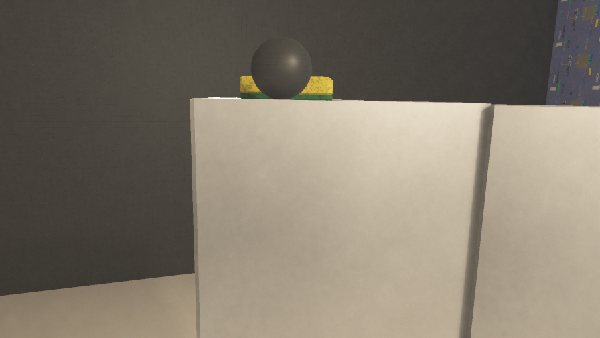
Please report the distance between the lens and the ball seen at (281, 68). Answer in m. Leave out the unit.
0.34
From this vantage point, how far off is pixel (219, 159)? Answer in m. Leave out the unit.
0.31
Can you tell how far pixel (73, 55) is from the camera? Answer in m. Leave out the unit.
2.49
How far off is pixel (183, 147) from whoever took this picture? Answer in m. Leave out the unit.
2.80
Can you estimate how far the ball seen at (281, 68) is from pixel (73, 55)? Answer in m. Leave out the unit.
2.64
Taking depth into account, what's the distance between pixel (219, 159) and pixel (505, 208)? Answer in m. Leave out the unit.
0.24
